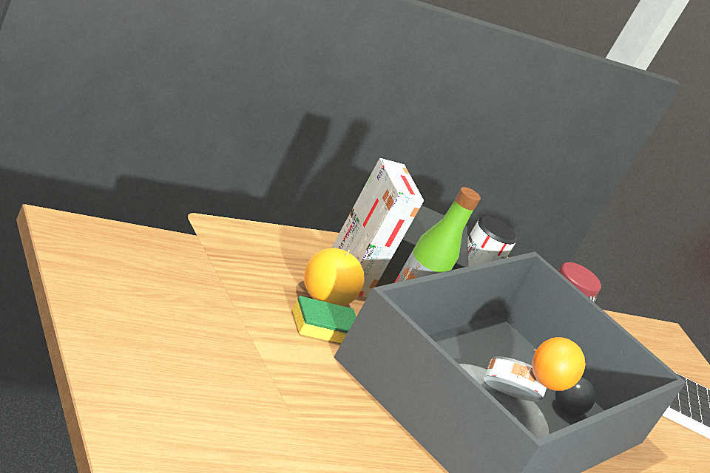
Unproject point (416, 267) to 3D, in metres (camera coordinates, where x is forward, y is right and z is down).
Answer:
(1.901, 0.084, 0.042)

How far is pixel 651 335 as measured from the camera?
7.581 ft

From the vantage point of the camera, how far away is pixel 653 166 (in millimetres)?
4912

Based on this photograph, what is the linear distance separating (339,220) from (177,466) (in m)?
0.977

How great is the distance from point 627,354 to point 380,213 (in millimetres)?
417

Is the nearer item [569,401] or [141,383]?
[141,383]

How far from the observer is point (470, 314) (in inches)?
80.26

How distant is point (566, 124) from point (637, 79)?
0.148 m

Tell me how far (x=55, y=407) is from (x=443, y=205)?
2.566ft

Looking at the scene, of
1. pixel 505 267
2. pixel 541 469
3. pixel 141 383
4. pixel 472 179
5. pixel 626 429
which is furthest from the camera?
pixel 472 179

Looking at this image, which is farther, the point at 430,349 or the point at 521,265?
the point at 521,265

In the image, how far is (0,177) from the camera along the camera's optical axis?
2144mm

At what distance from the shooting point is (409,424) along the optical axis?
1.758 m

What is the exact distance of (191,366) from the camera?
1671 millimetres

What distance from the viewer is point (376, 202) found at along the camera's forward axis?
1.943 metres

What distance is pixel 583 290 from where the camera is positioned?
206.4 centimetres

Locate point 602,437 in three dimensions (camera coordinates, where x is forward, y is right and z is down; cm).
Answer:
(181.9, 32.7, 26.5)
